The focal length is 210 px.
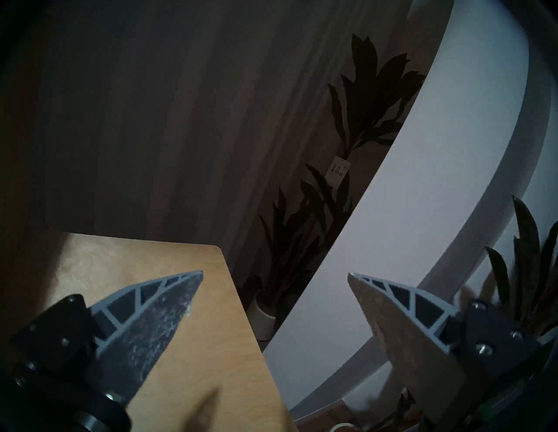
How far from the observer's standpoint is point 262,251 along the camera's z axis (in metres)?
1.347

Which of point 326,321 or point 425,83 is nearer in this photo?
point 425,83

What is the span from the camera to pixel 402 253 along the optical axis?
39.8cm

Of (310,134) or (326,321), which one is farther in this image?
(310,134)

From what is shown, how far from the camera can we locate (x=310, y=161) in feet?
3.878

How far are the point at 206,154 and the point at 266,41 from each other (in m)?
0.546

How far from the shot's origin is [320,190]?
3.089ft

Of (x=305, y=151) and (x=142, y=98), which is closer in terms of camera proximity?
(x=142, y=98)

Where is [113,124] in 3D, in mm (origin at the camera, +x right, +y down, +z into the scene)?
(-622, -345, 717)

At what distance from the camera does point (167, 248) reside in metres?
0.458

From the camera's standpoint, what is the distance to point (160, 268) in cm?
40.4

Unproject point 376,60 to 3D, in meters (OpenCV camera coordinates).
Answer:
(0.404, -0.619, 0.759)

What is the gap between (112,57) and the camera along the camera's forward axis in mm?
604

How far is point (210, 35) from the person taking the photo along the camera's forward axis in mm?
705

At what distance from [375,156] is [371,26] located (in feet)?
2.338

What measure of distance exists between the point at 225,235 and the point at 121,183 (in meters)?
0.575

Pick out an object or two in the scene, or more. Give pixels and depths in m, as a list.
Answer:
- dark leafy potted plant (301, 235): 1.097 m

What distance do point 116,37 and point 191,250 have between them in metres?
0.804
